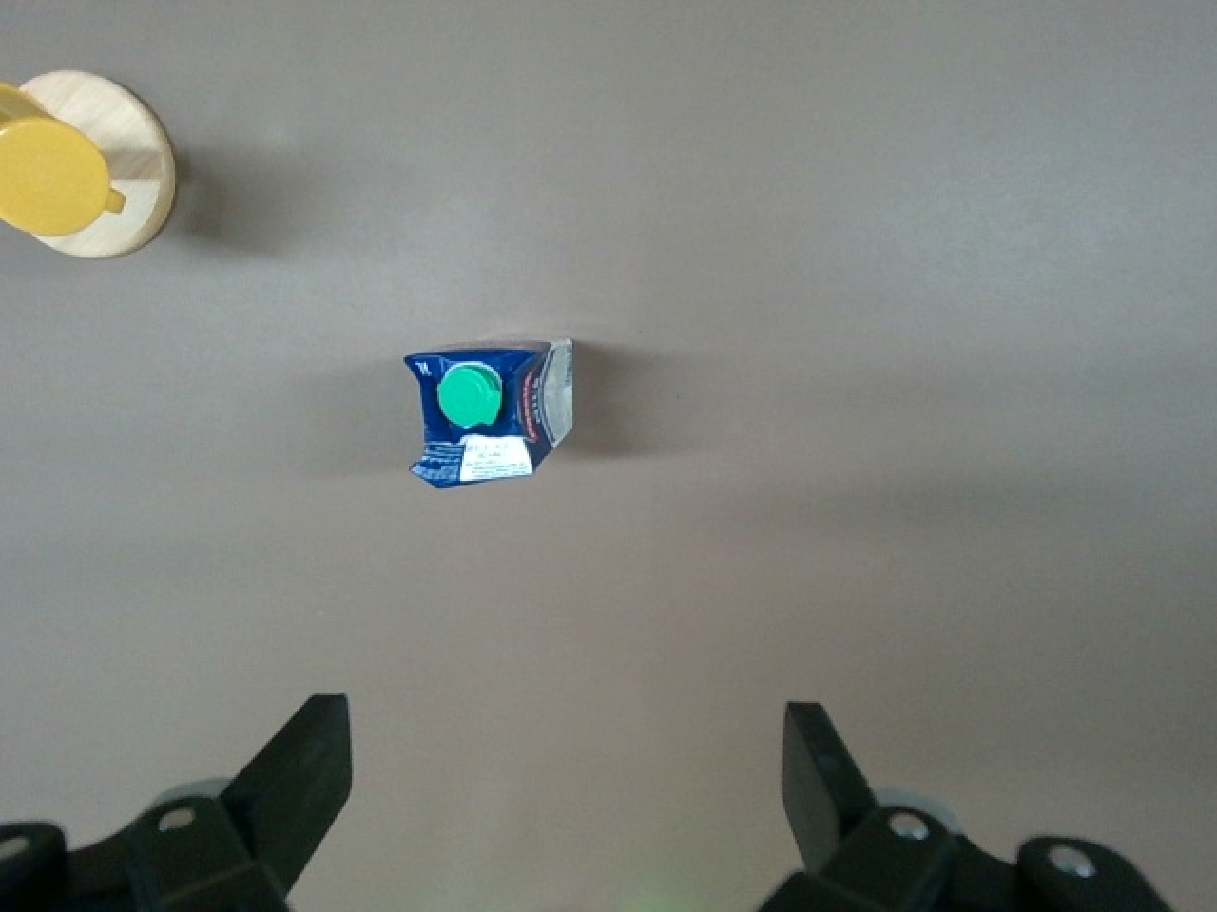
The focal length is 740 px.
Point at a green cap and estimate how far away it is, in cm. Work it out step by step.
Location: (470, 388)
Edges: (438, 395), (501, 395)
Span in the image = 501 − 438 = 63 px
Real span ≈ 3.4 cm
Distance = focal length × real span ÷ span in the image = 740 × 3.4 ÷ 63 = 39.9 cm
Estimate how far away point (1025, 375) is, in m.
0.568
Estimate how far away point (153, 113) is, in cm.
54.5
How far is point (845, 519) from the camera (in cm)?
59.3
